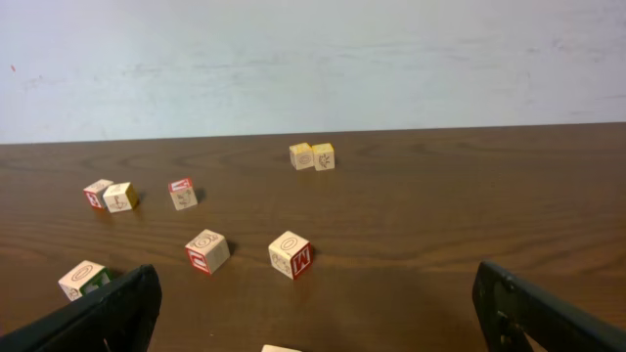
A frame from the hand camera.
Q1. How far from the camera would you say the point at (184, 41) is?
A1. About 55.4 centimeters.

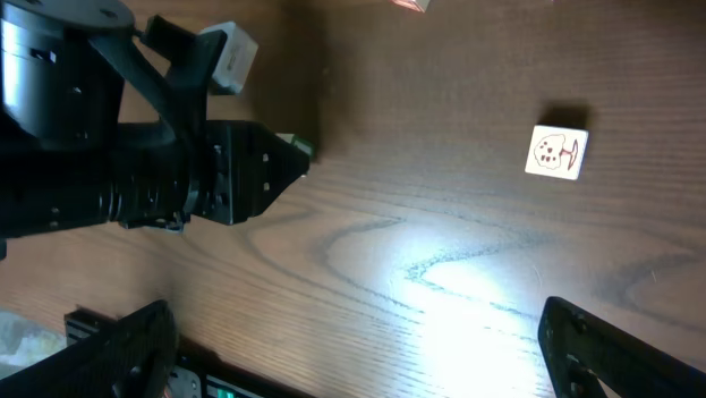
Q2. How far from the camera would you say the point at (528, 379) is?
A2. About 28.8 centimeters.

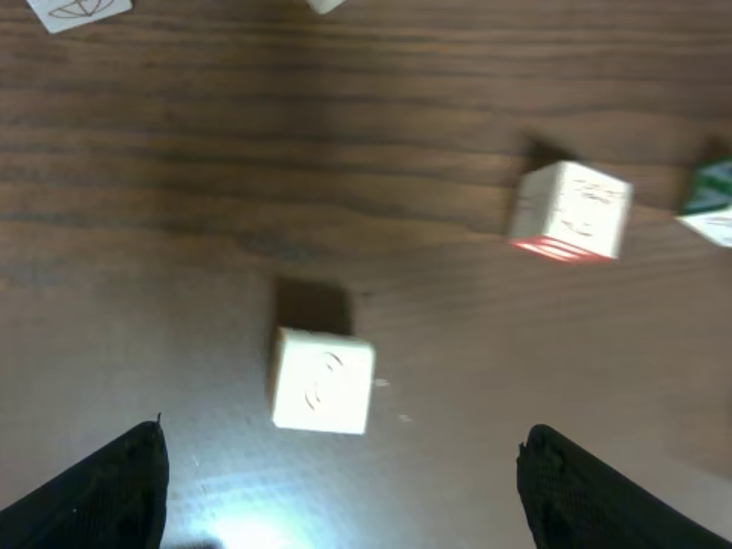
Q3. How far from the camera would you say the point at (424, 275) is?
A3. About 20.1 centimeters.

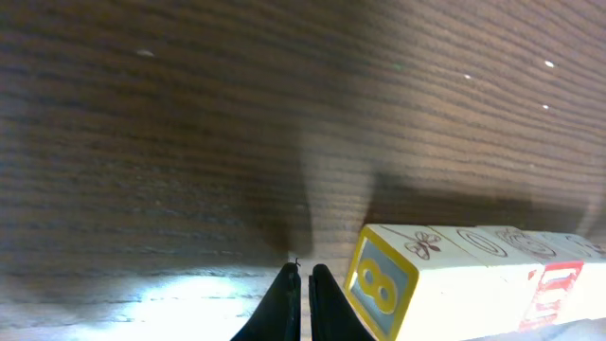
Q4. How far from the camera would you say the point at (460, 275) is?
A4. About 9.4 centimeters.

